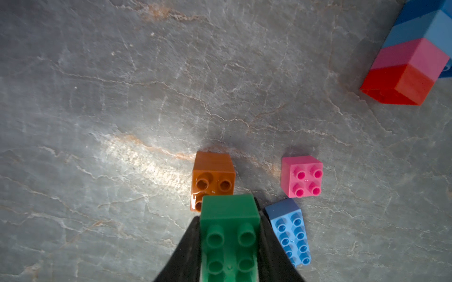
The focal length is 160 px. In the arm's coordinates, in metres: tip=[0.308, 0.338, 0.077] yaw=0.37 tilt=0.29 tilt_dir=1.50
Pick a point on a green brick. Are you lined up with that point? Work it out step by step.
Green brick: at (229, 220)
Spot straight below the gripper: (228, 227)
Offset right in the image ≈ 0.000 m
Offset up in the image ≈ 0.014 m
Image right, in the arm's axes = (cos(yaw), sin(yaw)) = (cos(0.37), sin(0.37)) = (0.932, 0.362)
Image up, in the arm's axes = (-sin(yaw), cos(yaw)) = (-0.362, 0.932)
Move = offset right · image right + offset up · image up = 0.000 · (0.932, 0.362) + 0.014 · (-0.362, 0.932) = (-0.005, 0.013) m
Goal = tip + move = (0.308, 0.338) + (-0.005, 0.013) = (0.303, 0.351) m
Distance to move = √((-0.005)² + 0.013²) = 0.014 m
Lined up (within 0.02 m)? 0.014 < 0.02, so yes
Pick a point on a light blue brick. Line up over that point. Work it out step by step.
Light blue brick: at (283, 212)
Spot straight below the gripper: (228, 227)
Offset right in the image ≈ 0.062 m
Offset up in the image ≈ -0.031 m (measured in the arm's xy plane; from this camera angle, the point appears above the landing spot)
Image right, in the arm's axes = (cos(yaw), sin(yaw)) = (cos(0.37), sin(0.37)) = (0.932, 0.362)
Image up, in the arm's axes = (-sin(yaw), cos(yaw)) = (-0.362, 0.932)
Move = offset right · image right + offset up · image up = 0.062 · (0.932, 0.362) + (-0.031) · (-0.362, 0.932) = (0.069, -0.006) m
Goal = tip + move = (0.308, 0.338) + (0.069, -0.006) = (0.377, 0.332) m
Distance to move = √(0.069² + (-0.006)²) = 0.069 m
Lined up already (within 0.02 m)? 0.069 ≥ 0.02, so no
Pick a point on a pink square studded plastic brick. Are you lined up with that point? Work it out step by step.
Pink square studded plastic brick: at (302, 169)
Spot straight below the gripper: (228, 227)
Offset right in the image ≈ 0.071 m
Offset up in the image ≈ 0.014 m
Image right, in the arm's axes = (cos(yaw), sin(yaw)) = (cos(0.37), sin(0.37)) = (0.932, 0.362)
Image up, in the arm's axes = (-sin(yaw), cos(yaw)) = (-0.362, 0.932)
Move = offset right · image right + offset up · image up = 0.071 · (0.932, 0.362) + 0.014 · (-0.362, 0.932) = (0.061, 0.039) m
Goal = tip + move = (0.308, 0.338) + (0.061, 0.039) = (0.369, 0.377) m
Distance to move = √(0.061² + 0.039²) = 0.072 m
Lined up (within 0.02 m)? 0.072 ≥ 0.02, so no
